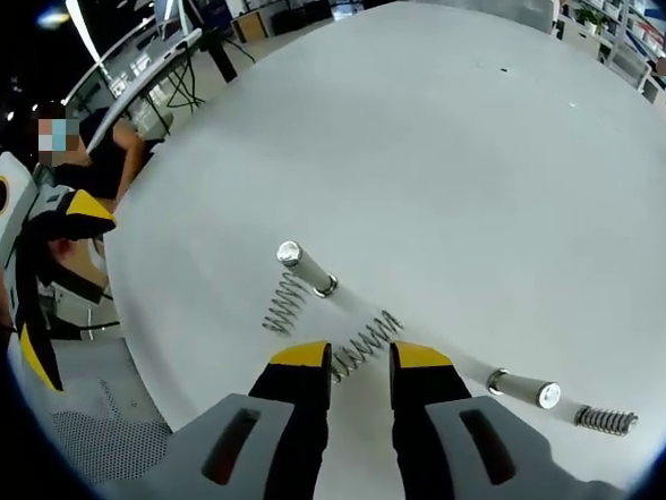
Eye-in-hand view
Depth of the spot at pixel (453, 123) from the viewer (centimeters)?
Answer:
18.4
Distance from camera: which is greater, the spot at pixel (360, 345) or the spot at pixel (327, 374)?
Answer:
spot at pixel (360, 345)
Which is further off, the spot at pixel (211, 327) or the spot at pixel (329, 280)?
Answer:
spot at pixel (211, 327)
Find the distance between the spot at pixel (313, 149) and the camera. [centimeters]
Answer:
21.2
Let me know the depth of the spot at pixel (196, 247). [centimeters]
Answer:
20.3
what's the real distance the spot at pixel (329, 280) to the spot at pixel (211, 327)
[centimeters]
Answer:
10.6
